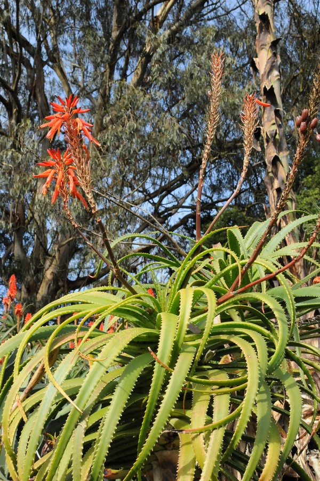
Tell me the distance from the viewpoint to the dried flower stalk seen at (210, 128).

1511 mm or so.

